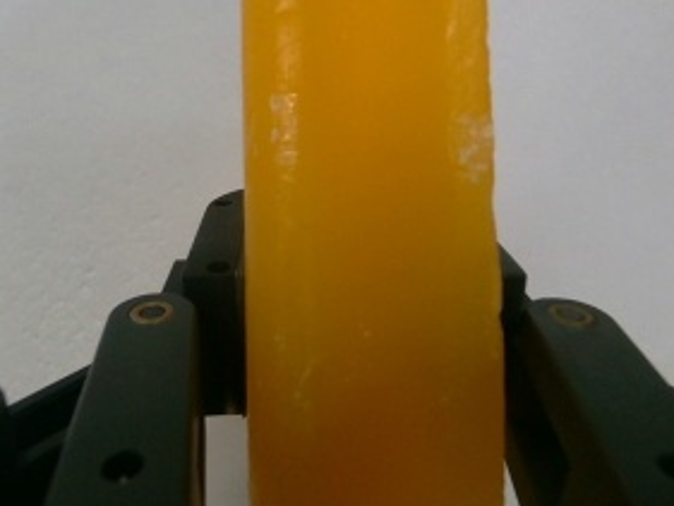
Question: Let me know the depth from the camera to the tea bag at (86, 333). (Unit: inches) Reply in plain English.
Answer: I can't answer that: there isn't a tea bag in the photo.

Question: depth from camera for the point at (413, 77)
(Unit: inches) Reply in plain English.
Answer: The point at (413, 77) appears at a camera distance of 2.8 in.

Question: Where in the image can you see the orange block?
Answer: (365, 248)

